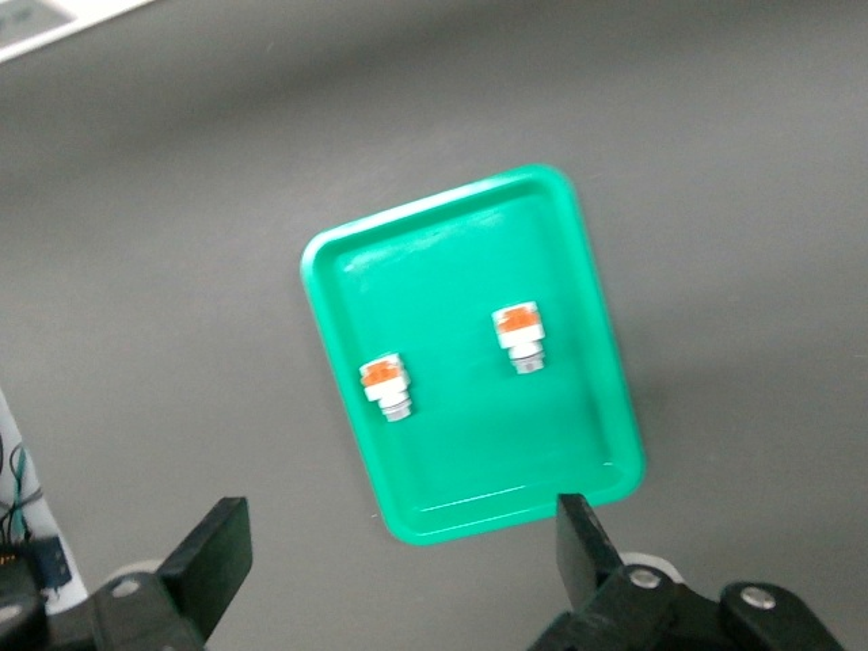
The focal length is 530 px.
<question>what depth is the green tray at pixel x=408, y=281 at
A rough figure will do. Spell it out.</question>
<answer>Fifty-three centimetres.</answer>
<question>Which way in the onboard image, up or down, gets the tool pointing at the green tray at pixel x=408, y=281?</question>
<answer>Up.</answer>
